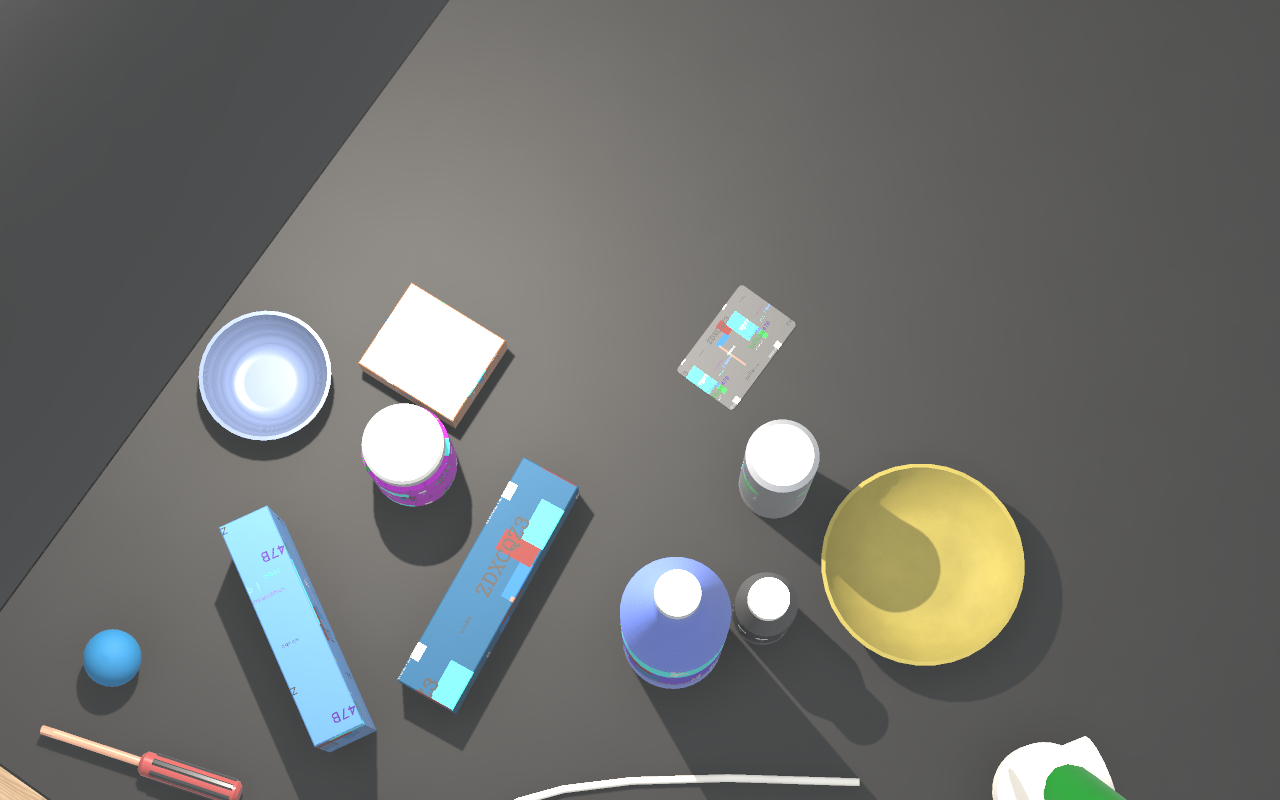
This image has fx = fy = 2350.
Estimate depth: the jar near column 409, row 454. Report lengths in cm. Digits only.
171
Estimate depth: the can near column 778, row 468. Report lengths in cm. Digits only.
167
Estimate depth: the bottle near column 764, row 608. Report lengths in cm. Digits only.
168
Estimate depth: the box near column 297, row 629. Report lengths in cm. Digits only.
170
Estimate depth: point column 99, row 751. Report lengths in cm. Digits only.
176
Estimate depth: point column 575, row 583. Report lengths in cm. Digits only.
179
